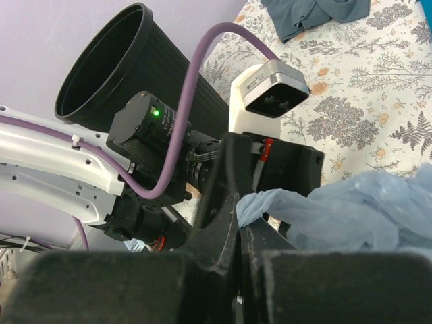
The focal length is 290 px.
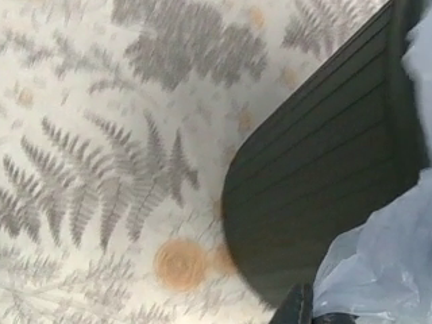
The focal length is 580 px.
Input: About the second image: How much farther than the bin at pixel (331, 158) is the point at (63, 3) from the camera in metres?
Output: 0.176 meters.
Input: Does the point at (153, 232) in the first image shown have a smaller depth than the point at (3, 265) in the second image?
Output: Nope.
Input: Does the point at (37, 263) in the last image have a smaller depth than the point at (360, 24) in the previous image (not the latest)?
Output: Yep.
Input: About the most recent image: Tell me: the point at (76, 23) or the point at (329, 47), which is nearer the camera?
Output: The point at (76, 23).
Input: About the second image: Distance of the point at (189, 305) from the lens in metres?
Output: 0.434 meters.
